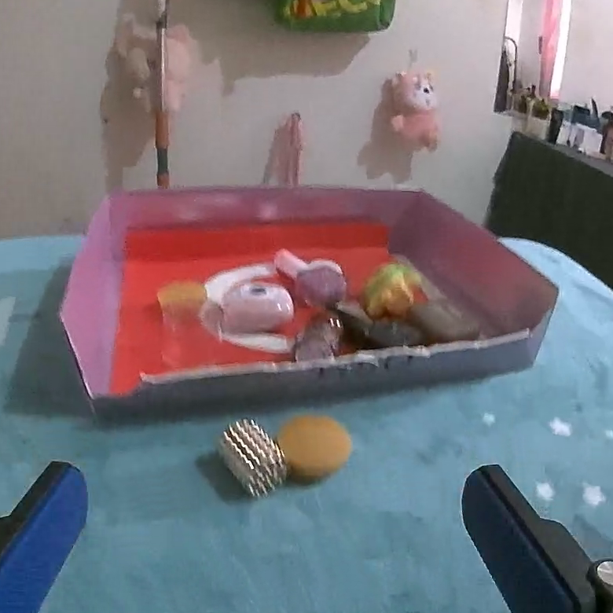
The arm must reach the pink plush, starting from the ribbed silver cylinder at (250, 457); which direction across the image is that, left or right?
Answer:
right
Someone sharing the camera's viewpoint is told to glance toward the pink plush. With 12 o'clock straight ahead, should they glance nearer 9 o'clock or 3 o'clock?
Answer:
3 o'clock
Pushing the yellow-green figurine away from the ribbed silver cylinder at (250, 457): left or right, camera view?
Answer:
right
